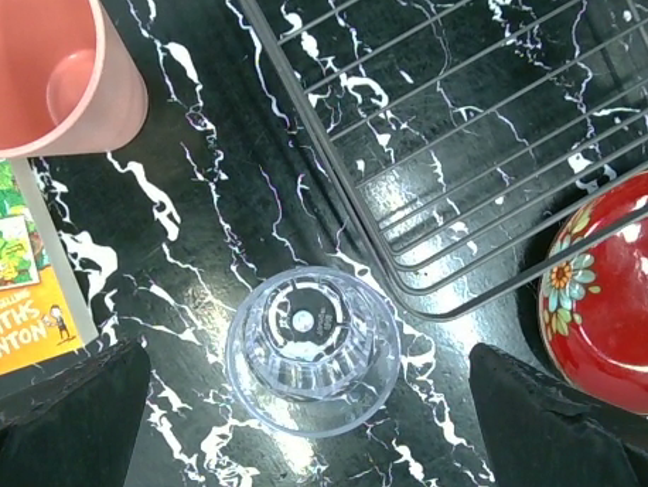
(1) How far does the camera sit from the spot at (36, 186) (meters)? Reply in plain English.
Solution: The camera is 0.326 m from the spot at (36, 186).
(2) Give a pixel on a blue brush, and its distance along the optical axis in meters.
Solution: I can't answer that: there isn't a blue brush in the photo.
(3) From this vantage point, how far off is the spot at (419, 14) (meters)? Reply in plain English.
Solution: The depth is 0.340 m.
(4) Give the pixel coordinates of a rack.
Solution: (487, 94)
